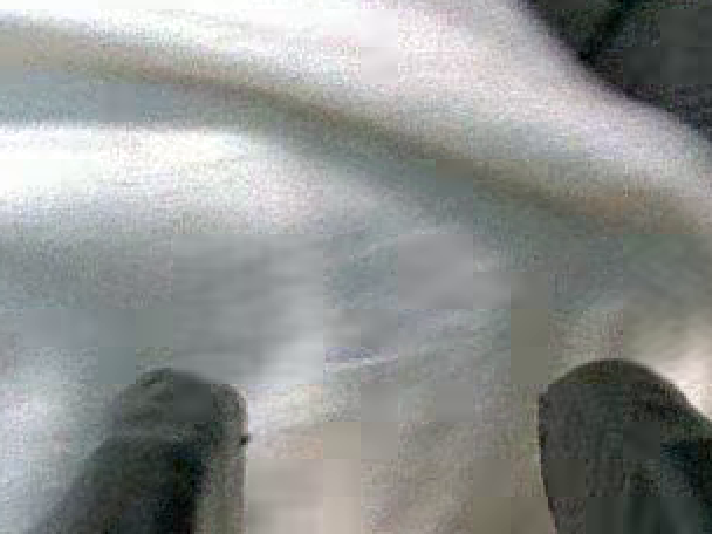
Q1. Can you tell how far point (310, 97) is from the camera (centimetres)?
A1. Looks like 12.2 centimetres.

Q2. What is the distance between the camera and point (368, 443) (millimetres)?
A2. Looks like 125 millimetres.

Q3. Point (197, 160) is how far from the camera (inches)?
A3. Point (197, 160) sits about 4.7 inches away.

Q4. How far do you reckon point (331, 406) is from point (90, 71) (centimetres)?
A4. approx 5.3 centimetres

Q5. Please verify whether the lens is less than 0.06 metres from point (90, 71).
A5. no

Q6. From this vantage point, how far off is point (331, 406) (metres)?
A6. It's roughly 0.125 metres from the lens.

